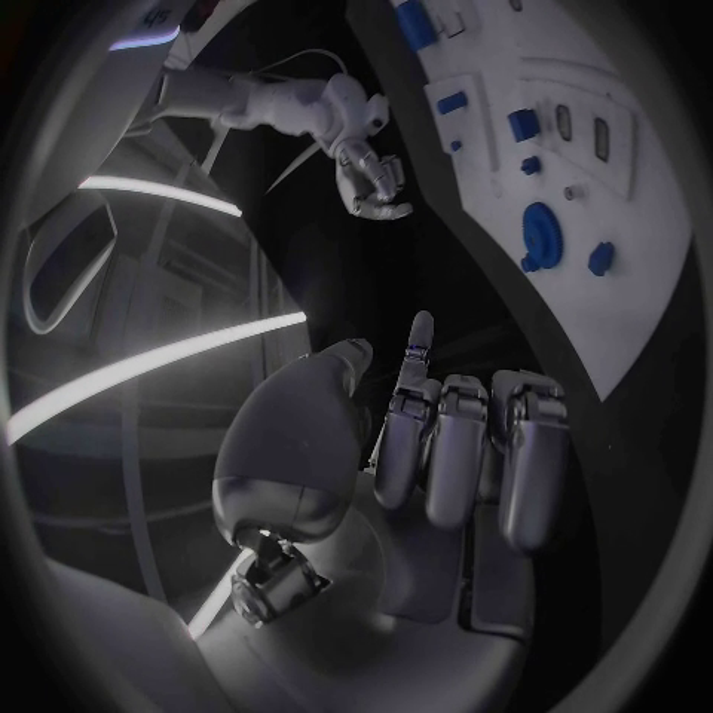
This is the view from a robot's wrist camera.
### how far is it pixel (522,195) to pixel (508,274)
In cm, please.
14.9

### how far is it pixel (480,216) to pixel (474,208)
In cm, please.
2.3

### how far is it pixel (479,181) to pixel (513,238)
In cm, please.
10.4

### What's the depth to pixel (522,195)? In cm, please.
17.5

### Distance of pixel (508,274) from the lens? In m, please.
0.301

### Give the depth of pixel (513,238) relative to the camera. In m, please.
0.248

